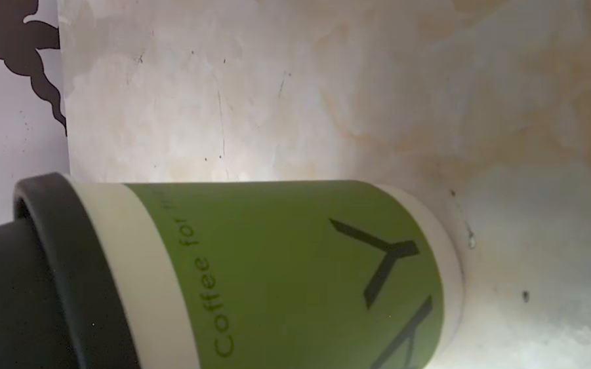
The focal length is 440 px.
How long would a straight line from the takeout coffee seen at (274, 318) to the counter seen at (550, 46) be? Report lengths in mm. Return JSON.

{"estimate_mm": 91}

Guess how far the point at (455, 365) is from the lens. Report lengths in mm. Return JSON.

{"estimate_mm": 149}

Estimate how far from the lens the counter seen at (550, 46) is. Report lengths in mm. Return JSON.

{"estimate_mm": 123}

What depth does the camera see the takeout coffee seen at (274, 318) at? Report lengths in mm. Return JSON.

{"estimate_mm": 89}

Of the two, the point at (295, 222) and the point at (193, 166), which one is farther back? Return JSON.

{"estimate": "point at (193, 166)"}

